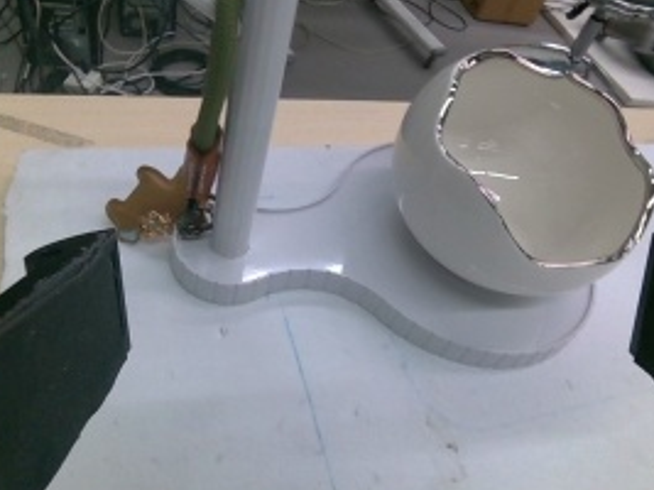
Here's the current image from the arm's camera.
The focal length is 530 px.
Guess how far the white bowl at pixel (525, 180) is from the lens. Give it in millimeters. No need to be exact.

324 mm

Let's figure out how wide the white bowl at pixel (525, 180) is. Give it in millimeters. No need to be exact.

133 mm

